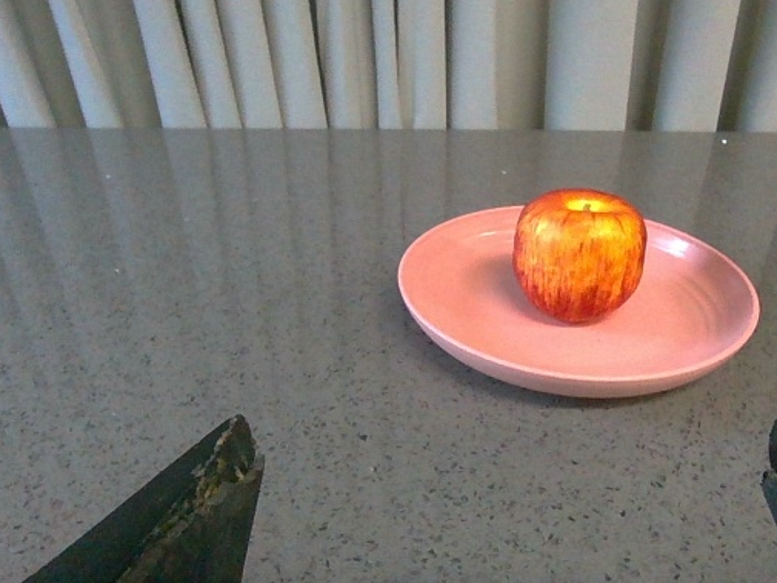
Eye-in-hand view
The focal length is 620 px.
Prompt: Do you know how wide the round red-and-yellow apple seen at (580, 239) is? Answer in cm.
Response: 6.5 cm

